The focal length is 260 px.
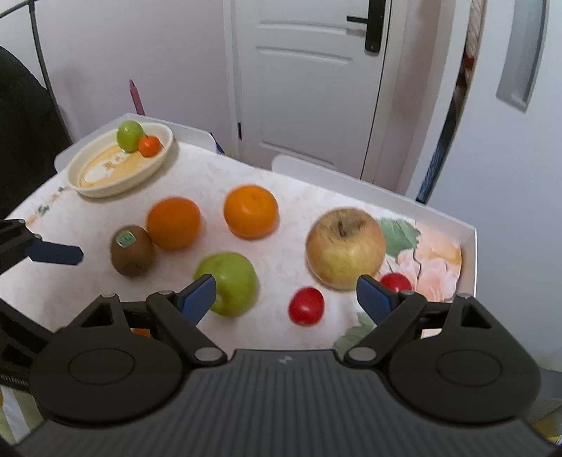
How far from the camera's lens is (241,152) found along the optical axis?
163.4cm

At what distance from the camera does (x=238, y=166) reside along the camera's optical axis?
1.225ft

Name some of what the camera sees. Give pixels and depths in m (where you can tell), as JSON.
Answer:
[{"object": "cherry tomato", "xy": [306, 305], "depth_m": 0.205}, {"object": "white door", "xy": [302, 81], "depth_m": 1.121}, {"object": "green apple", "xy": [230, 283], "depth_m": 0.194}, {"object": "dark garment", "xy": [21, 134]}]

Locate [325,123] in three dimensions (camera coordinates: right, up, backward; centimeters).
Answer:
(20.3, 46.2, -121.1)

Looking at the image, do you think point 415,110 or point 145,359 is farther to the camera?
point 415,110

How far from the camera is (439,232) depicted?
27.3 cm

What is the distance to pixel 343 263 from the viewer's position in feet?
0.664

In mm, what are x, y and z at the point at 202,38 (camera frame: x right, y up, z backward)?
(-396, 871, -1010)

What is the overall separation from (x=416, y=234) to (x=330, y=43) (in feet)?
3.312

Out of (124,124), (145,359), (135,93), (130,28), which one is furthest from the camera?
(130,28)

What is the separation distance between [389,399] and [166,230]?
24.3cm

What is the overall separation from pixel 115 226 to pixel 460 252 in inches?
16.80

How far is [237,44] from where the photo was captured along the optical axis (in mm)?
1135

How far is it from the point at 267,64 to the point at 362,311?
126.1cm

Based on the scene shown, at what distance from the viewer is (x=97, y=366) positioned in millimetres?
43

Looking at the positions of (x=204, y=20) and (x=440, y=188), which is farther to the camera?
(x=204, y=20)

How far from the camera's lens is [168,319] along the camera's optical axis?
2.81 inches

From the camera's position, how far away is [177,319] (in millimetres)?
73
